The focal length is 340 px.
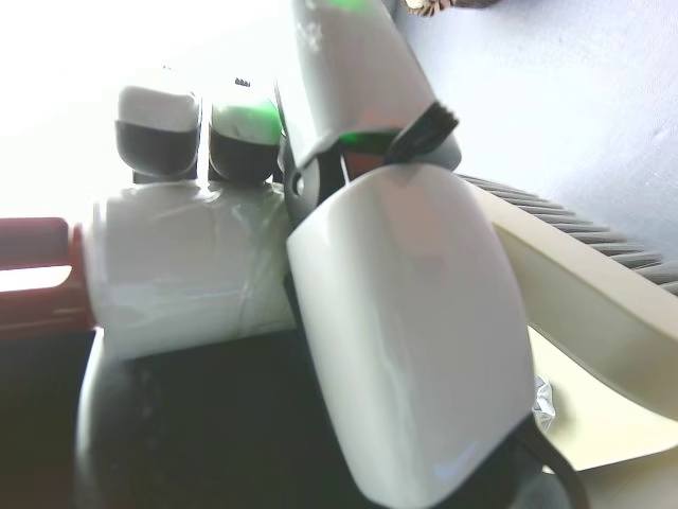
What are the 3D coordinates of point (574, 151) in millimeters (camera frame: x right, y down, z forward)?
(143, -75, 200)

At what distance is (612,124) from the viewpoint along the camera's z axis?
17.9 centimetres

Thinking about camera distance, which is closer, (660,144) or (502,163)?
(660,144)

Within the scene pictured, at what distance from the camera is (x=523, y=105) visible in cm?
22.4

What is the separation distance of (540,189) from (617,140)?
0.169 feet

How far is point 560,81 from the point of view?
199 mm

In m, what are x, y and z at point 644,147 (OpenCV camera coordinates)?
(0.159, -0.066, 0.167)

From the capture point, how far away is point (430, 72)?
0.969 ft

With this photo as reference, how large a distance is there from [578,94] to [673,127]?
0.055 metres

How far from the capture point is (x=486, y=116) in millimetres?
252

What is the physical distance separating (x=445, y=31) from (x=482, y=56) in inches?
2.04

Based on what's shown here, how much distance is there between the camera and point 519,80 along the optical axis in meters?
0.223

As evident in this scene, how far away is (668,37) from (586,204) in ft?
0.290

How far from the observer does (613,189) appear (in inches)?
7.22

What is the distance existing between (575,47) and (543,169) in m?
0.072

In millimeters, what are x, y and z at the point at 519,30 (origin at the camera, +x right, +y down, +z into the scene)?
(121, -164, 217)

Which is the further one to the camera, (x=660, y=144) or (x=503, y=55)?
(x=503, y=55)

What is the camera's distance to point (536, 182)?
0.225 m

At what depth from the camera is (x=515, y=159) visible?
0.236m

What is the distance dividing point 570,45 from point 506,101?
0.049 m
